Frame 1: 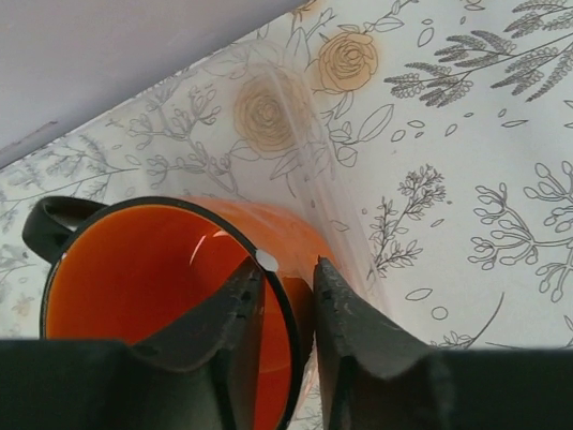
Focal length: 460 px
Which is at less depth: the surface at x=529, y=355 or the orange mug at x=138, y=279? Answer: The surface at x=529, y=355
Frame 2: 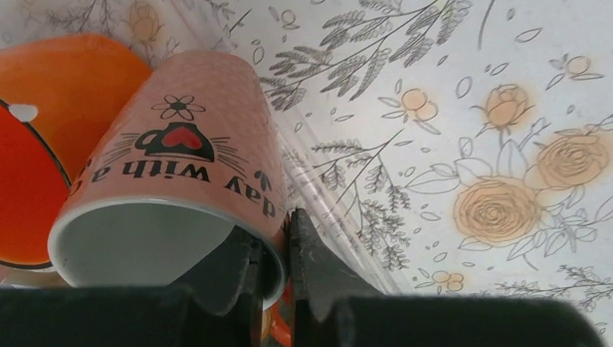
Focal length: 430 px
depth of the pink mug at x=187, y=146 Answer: 0.117 m
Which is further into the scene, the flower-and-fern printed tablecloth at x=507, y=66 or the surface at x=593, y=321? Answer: The surface at x=593, y=321
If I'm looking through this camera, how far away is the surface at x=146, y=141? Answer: 0.118 m
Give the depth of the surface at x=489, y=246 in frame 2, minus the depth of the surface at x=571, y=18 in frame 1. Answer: 0.058 m
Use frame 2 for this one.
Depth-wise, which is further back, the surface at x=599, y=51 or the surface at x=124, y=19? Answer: The surface at x=124, y=19
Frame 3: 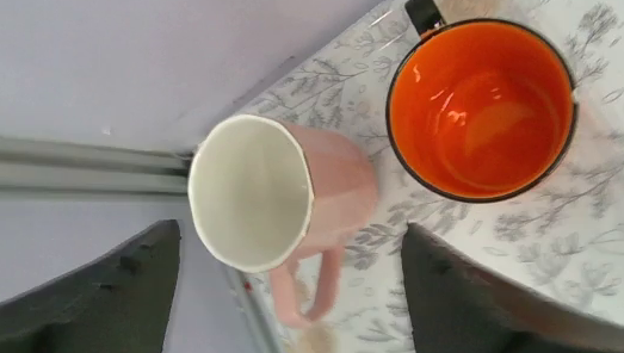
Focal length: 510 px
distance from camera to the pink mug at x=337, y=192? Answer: 0.281 m
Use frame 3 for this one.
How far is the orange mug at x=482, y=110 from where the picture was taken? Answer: 0.324 m
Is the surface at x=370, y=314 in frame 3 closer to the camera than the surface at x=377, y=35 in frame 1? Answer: No
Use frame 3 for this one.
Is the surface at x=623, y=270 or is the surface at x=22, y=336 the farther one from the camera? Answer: The surface at x=623, y=270
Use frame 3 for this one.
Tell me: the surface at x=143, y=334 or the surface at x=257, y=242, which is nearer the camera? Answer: The surface at x=143, y=334
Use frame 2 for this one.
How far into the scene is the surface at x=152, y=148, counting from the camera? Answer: 0.115 m
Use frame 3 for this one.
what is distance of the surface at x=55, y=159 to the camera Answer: 0.342 m
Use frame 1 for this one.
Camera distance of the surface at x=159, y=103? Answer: 0.236 m
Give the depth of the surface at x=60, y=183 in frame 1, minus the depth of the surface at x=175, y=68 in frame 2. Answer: 0.101 m
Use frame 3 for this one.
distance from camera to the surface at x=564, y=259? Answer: 0.302 m
